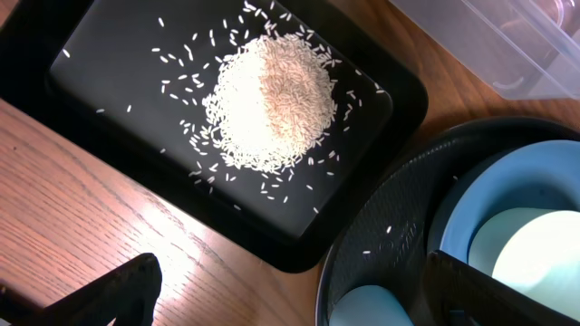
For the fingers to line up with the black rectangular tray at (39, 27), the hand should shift 183 millimeters left.
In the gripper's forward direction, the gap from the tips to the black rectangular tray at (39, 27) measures 162 millimeters.
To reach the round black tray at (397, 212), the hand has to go right.
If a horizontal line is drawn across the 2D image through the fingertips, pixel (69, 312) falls below it.
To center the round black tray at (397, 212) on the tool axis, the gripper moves 101 millimeters right and 93 millimeters down.
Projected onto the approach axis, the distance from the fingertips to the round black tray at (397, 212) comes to 161 millimeters.
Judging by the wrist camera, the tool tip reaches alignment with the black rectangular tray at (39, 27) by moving up.
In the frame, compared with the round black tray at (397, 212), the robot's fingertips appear lower.
